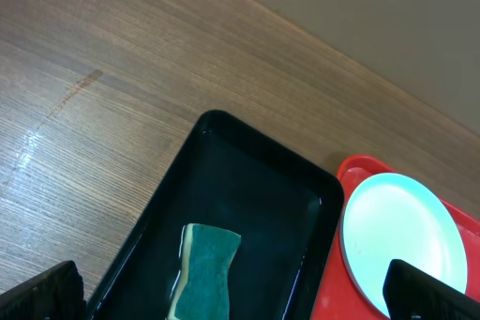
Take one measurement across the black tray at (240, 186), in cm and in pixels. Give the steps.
Physical size ≈ 19.1 cm
Edges: (141, 216), (310, 316)
Size in pixels = √((310 − 141)² + (316 − 216)²) = 196 px
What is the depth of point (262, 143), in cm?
34.6
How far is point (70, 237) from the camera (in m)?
0.283
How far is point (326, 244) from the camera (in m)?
0.329
